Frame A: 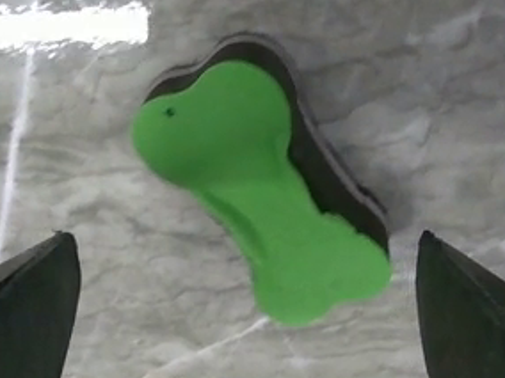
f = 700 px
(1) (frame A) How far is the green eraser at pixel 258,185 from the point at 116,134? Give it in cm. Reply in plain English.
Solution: Looks like 4.4 cm.
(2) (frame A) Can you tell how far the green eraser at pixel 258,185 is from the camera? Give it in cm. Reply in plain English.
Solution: The depth is 16.1 cm.
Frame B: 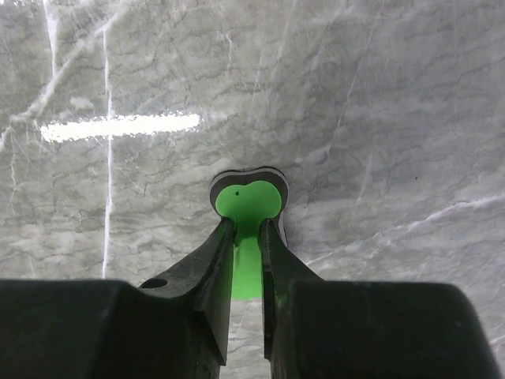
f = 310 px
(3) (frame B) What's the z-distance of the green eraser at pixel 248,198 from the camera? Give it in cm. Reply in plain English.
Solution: The green eraser at pixel 248,198 sits about 14.5 cm away.
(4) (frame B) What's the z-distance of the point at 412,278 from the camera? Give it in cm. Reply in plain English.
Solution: Its depth is about 19.5 cm.
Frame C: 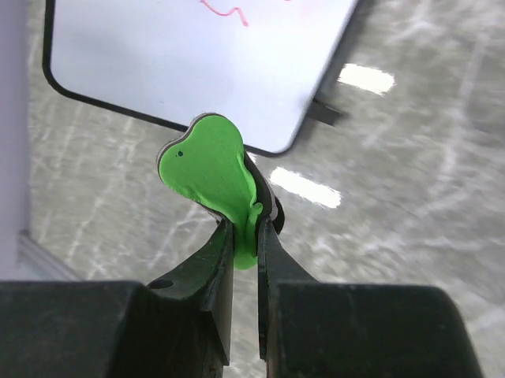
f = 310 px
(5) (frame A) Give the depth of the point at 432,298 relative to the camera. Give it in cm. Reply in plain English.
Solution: The camera is 13.1 cm from the point at 432,298.
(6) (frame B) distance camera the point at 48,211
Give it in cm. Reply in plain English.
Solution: Roughly 16.4 cm from the viewpoint.
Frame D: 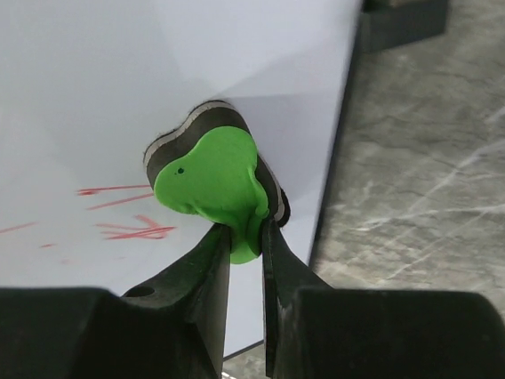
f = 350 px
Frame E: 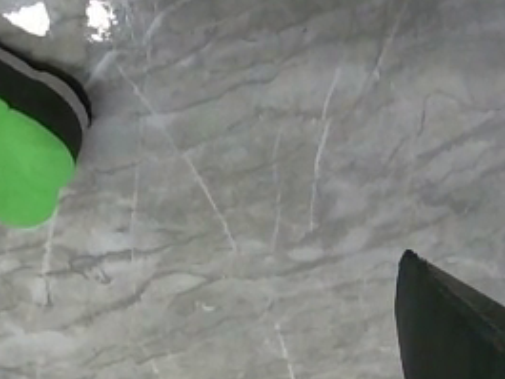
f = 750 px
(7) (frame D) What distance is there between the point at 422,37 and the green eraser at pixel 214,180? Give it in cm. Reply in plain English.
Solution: Estimated: 8.6 cm.
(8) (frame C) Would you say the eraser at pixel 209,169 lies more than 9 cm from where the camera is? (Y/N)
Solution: Y
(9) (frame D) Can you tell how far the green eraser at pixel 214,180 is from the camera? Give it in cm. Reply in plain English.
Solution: Its depth is about 13.0 cm.
